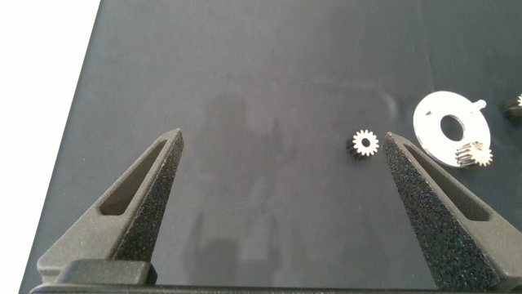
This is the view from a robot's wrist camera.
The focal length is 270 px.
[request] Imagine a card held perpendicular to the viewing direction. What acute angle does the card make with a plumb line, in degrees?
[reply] 72°
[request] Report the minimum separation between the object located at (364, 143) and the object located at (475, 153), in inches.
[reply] 5.7 in
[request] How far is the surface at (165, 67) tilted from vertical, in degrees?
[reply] 90°
